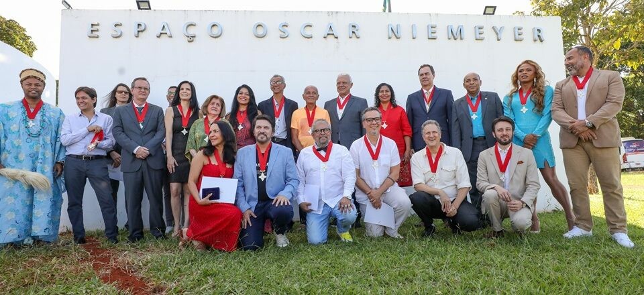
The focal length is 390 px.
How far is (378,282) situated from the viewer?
9.71 ft

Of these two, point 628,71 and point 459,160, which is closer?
point 459,160

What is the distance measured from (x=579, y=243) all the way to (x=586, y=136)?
106 centimetres

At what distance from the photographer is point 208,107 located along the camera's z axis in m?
4.79

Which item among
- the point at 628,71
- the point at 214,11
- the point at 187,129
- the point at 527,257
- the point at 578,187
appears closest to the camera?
the point at 527,257

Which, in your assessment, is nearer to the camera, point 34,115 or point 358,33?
point 34,115

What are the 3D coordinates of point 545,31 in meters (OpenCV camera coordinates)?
(3.91, -2.04, 6.88)

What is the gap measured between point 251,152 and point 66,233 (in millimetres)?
3455

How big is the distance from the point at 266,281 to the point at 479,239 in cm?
237

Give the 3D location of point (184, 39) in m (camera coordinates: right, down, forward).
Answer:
(-2.19, -1.72, 6.27)

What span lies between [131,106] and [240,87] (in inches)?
52.8

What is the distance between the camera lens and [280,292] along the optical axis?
9.23 feet

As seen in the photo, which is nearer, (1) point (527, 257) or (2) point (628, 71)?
(1) point (527, 257)

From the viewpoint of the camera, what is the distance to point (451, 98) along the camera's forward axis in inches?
211

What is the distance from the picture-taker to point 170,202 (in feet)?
17.4

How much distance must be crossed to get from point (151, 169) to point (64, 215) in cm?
225

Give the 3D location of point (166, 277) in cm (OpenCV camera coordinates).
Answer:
(-126, 105, 319)

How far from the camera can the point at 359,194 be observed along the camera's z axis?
181 inches

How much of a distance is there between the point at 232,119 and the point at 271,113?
572 mm

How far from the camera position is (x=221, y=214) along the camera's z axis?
393 cm

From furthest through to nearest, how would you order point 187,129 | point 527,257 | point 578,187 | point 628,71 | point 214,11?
point 628,71 → point 214,11 → point 187,129 → point 578,187 → point 527,257

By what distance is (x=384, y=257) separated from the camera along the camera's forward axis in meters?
3.53

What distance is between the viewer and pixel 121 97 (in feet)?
17.7
